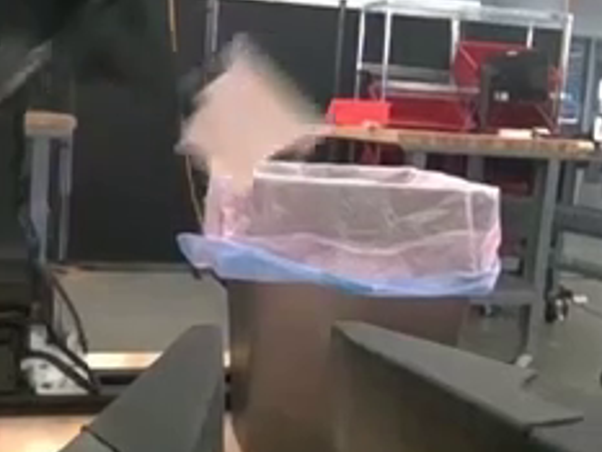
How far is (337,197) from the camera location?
61.3 cm

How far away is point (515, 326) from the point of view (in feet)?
12.928

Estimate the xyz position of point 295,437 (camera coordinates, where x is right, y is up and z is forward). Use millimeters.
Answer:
(-7, -163, 650)

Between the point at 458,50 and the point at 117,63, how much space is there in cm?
534.5

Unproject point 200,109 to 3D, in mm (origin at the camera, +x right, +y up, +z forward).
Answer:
(-60, 67, 480)

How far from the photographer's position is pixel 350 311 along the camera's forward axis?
620 millimetres

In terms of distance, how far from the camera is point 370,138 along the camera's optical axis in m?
3.564

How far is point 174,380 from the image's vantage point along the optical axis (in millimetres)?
87

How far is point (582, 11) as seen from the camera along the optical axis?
5.930 metres

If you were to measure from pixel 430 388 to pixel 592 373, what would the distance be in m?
3.836

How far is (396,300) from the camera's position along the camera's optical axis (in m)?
0.621

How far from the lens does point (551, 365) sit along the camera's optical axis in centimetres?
369.7

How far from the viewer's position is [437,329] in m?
0.641

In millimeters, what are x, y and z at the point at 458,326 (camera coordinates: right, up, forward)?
(115, -76, 650)
